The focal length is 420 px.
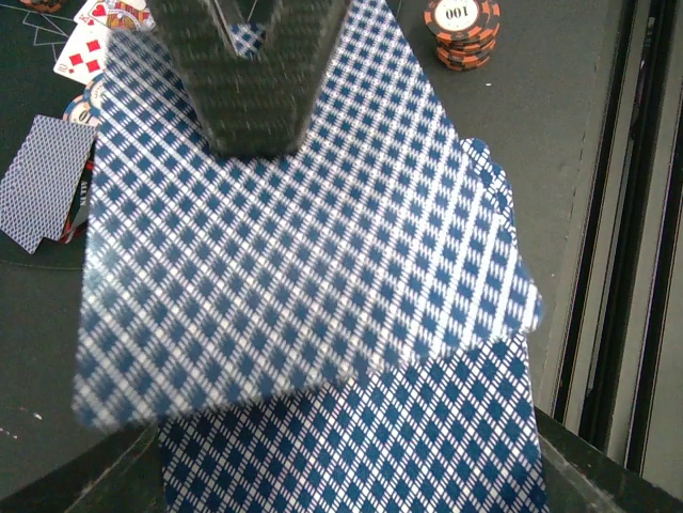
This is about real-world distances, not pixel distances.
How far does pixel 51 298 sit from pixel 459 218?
0.322 meters

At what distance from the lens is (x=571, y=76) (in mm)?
269

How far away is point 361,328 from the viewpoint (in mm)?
65

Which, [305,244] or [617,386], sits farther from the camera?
[617,386]

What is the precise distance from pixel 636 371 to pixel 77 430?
1.142 ft

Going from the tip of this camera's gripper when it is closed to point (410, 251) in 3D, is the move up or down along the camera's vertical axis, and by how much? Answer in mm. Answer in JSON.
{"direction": "up", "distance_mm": 34}

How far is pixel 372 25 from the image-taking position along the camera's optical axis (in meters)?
0.092

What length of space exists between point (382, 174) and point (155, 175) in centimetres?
3.9

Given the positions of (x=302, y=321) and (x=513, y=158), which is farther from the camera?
(x=513, y=158)

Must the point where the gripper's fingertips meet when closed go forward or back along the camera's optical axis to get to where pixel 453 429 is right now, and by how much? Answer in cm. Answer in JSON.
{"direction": "back", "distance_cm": 2.4}

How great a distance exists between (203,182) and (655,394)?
0.874ft

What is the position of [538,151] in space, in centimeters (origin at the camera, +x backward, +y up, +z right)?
(-26.4, 6.8, 12.4)

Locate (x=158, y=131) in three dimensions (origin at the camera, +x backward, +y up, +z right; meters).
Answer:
(-0.074, 0.023, -0.033)

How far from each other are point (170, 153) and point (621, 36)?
32.6 cm

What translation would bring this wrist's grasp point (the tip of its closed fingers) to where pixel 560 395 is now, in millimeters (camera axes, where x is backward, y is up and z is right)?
(-149, -48, 128)

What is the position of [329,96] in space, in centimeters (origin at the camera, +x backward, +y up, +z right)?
(-8.1, 3.1, -0.3)

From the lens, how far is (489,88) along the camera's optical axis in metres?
0.276

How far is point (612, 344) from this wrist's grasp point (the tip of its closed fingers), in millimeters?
216

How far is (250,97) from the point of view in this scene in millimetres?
67

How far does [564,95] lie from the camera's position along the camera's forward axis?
26.8 centimetres

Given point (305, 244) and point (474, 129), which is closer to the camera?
point (305, 244)

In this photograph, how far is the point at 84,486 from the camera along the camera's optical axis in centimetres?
5.2

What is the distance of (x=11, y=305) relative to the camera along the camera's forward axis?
0.983 ft

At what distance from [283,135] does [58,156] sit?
0.311m

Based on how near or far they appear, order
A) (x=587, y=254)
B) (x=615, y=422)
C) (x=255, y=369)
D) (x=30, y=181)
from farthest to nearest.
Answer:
1. (x=30, y=181)
2. (x=587, y=254)
3. (x=615, y=422)
4. (x=255, y=369)

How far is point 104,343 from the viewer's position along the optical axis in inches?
2.37

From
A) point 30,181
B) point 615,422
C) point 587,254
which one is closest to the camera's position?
point 615,422
